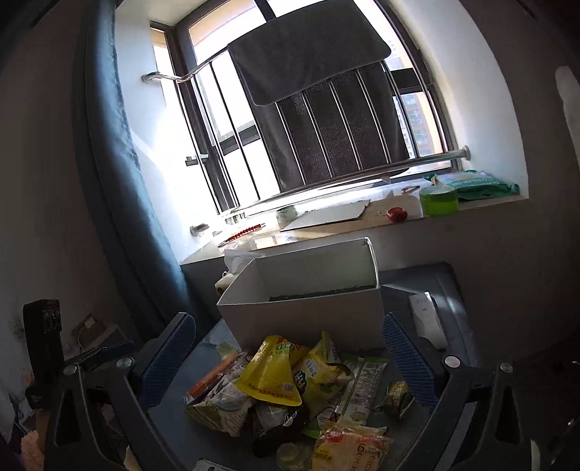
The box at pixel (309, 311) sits 319 mm from the camera.
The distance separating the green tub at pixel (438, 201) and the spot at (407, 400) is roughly 407 mm.
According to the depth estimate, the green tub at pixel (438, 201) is 418 mm from the camera.
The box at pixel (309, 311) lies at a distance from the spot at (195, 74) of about 1284 mm.
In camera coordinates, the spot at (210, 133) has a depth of 1092 mm.
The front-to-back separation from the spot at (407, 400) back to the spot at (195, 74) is 742 mm.
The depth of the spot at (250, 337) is 383 mm.
